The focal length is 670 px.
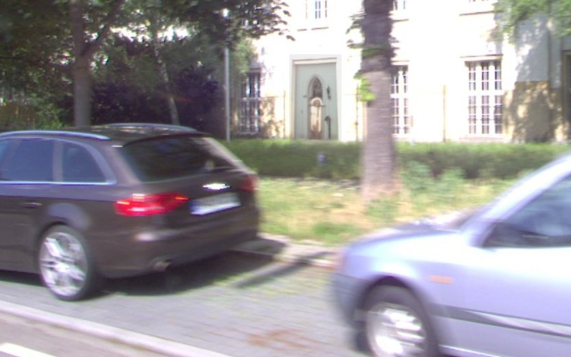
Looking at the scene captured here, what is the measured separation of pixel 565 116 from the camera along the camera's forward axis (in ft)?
78.0

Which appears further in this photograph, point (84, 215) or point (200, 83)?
point (200, 83)

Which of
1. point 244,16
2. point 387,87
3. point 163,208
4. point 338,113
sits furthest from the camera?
point 338,113

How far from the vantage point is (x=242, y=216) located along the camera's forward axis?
21.5 feet

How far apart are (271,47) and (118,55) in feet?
22.6

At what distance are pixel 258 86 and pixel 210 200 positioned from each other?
28.9 m

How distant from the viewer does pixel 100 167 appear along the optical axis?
644cm

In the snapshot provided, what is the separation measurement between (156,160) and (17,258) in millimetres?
1535

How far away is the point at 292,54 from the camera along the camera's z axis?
32.6m

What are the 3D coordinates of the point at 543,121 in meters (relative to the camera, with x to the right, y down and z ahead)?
(9.61, -2.02, 24.03)

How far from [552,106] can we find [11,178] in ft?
69.2

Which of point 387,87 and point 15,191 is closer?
point 15,191

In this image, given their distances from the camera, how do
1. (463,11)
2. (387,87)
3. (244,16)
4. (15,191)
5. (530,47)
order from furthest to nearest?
(463,11) > (530,47) > (244,16) > (387,87) > (15,191)

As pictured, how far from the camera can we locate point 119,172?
607 centimetres

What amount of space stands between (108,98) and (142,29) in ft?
14.0

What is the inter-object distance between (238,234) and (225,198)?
34 cm

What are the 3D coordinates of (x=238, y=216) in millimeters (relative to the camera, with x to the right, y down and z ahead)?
(-416, 337, 6596)

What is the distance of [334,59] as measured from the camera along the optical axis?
30.9 metres

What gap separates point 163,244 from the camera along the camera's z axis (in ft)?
19.3

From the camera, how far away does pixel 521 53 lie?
24.5m

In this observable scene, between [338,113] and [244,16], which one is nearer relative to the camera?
[244,16]

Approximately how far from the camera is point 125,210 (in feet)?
20.2

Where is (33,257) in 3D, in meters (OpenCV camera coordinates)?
(-2.15, 0.64, 6.53)
